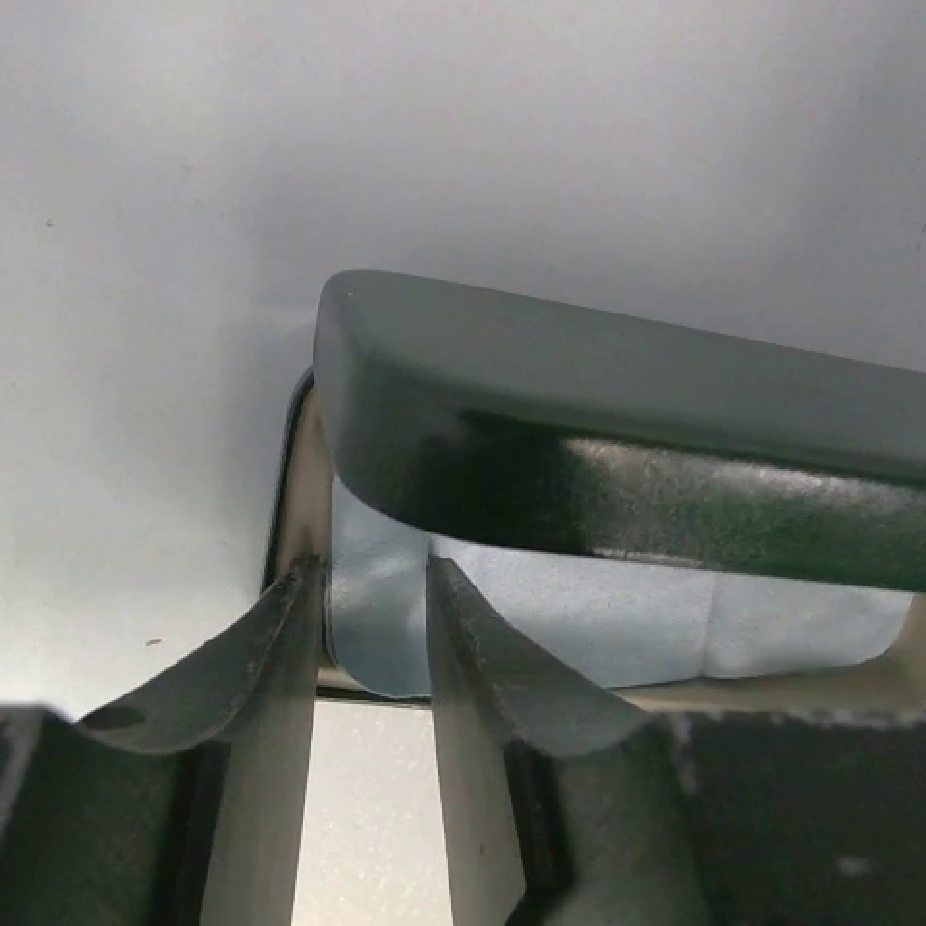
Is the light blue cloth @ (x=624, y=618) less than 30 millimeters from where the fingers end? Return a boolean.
False
